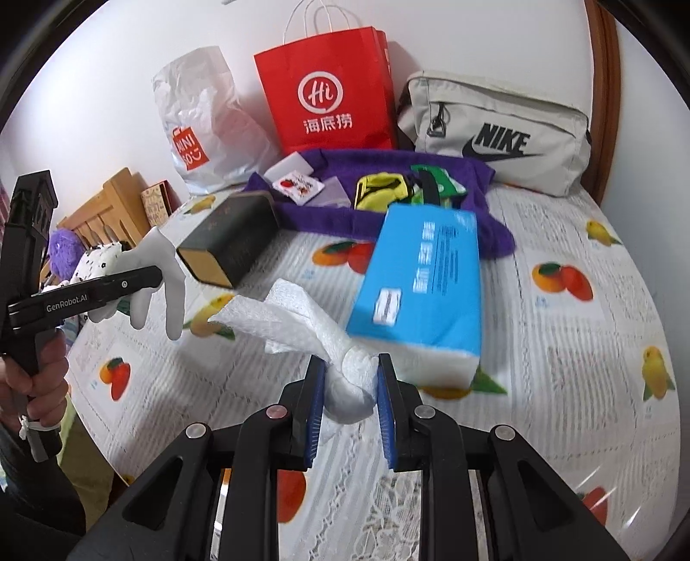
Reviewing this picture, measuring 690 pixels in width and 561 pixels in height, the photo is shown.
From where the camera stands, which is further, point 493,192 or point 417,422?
point 493,192

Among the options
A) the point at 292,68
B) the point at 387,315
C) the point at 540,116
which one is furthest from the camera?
the point at 292,68

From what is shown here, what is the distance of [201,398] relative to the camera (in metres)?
0.20

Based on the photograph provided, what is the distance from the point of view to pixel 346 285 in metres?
0.27

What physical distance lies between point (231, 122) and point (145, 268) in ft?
1.29

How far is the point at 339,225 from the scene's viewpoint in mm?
312

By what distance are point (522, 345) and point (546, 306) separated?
0.189ft

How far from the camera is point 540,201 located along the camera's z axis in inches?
12.91

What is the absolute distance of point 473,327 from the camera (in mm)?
151

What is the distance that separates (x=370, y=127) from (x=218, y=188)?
0.35m

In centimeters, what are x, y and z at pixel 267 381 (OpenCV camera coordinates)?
(-7.1, 7.4, 20.8)

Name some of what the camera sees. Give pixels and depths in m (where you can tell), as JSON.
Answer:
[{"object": "wooden chair", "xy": [116, 203]}, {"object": "white tissue", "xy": [294, 320], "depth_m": 0.123}, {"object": "blue tissue pack", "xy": [423, 280], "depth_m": 0.177}]

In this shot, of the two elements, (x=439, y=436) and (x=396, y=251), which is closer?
(x=439, y=436)

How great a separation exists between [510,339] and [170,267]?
297mm

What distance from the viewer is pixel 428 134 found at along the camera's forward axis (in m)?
0.37

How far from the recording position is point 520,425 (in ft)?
0.48

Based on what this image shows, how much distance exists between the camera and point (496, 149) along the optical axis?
1.083ft

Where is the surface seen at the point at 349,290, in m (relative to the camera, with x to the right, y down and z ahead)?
(-0.002, -0.003, 0.265)
